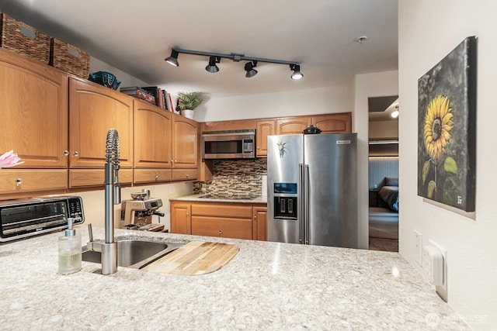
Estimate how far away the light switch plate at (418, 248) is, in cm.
88.8
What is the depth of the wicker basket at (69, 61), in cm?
168.4
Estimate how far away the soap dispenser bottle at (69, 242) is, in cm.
92.5
